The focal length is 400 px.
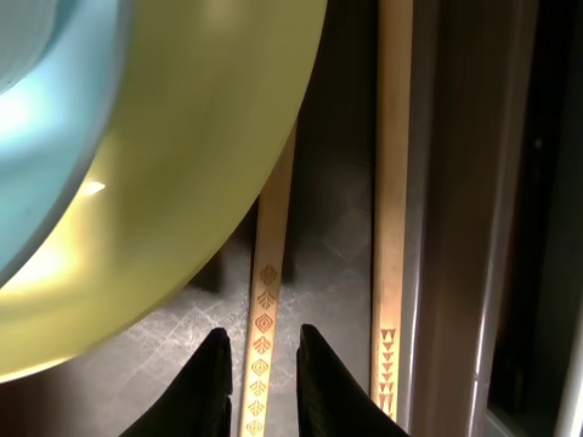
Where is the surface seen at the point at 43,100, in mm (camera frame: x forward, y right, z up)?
(85, -57, 27)

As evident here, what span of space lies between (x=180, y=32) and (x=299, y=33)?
0.03m

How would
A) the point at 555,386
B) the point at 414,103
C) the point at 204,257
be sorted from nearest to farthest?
1. the point at 204,257
2. the point at 414,103
3. the point at 555,386

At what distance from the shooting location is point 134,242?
9.3 cm

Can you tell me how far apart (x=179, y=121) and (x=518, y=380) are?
0.13 meters

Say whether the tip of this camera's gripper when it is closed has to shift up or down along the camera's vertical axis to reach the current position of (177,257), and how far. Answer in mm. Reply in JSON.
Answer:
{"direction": "up", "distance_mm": 25}

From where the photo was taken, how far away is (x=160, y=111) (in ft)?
0.30

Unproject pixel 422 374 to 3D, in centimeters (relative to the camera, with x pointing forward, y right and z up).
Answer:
(12.8, 4.1, -4.9)

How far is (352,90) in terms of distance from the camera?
101 mm

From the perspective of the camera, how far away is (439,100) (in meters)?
0.10

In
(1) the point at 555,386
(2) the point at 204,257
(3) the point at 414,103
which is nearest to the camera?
(2) the point at 204,257

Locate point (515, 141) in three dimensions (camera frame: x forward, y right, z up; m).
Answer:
(0.109, 0.059, 0.020)

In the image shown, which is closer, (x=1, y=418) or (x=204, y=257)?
(x=204, y=257)

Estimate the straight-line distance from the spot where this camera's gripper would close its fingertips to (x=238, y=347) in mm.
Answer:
23

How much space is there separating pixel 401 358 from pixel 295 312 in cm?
3.7

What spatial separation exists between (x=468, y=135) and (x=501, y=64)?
18 mm

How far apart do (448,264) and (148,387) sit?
0.10 m

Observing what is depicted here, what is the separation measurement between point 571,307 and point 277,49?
0.11 m

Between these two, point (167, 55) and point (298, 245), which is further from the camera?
point (298, 245)

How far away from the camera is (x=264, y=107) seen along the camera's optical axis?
81 mm

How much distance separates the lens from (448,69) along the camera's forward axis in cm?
10.2

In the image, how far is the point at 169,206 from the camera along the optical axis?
0.09m

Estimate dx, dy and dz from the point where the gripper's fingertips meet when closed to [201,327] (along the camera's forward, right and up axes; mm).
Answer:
(18, -18, 3)

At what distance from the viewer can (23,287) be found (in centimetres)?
9.5

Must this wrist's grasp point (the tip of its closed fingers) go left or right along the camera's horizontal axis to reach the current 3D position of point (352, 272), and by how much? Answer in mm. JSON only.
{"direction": "right", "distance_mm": 26}

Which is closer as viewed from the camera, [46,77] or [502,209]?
[46,77]

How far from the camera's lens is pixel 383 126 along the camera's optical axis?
101mm
